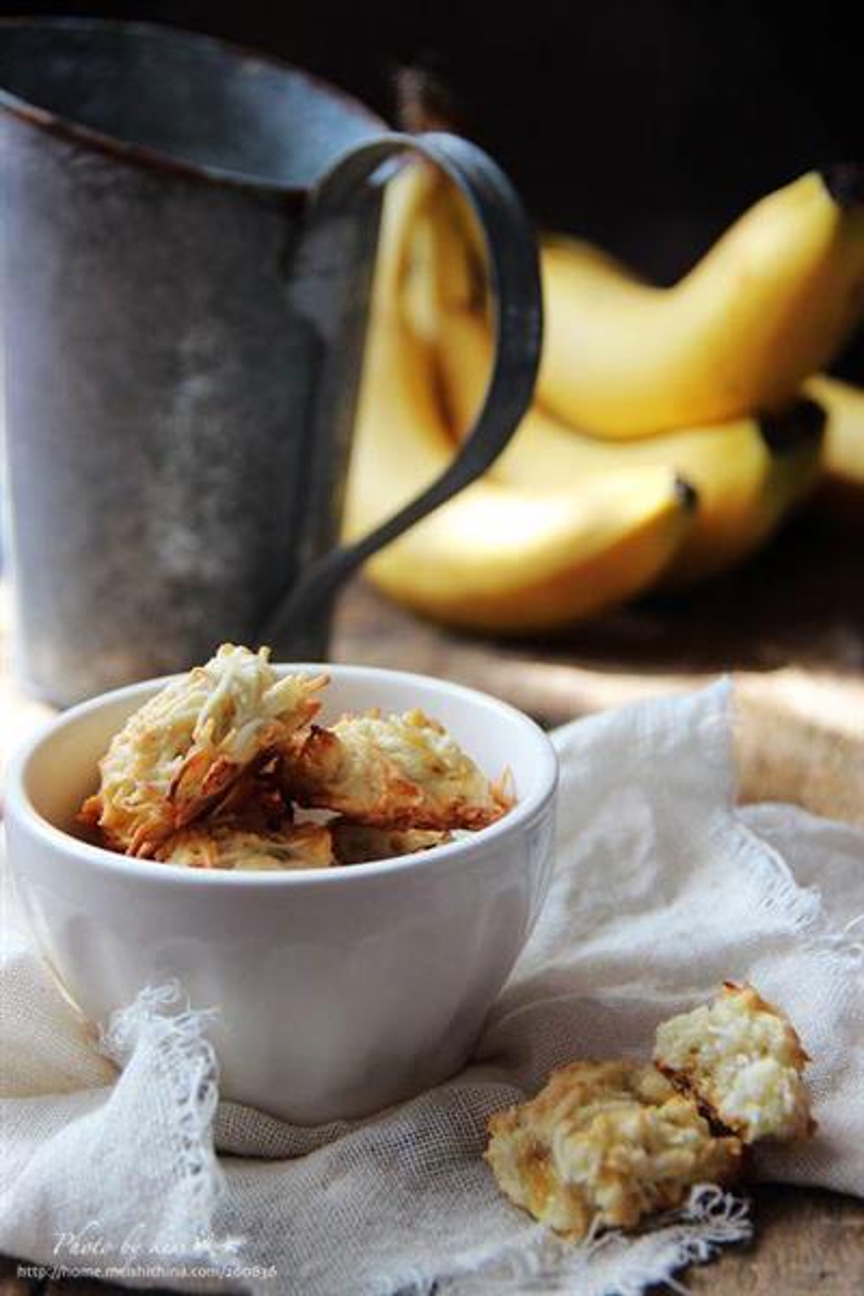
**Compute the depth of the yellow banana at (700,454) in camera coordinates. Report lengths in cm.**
around 85.4 centimetres

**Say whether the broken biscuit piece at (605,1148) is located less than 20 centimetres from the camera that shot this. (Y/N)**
N

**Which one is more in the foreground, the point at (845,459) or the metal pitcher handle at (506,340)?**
the metal pitcher handle at (506,340)

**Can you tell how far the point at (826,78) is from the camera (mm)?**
around 984 millimetres

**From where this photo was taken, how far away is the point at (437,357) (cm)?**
around 91.5 centimetres

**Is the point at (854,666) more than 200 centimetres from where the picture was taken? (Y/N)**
N

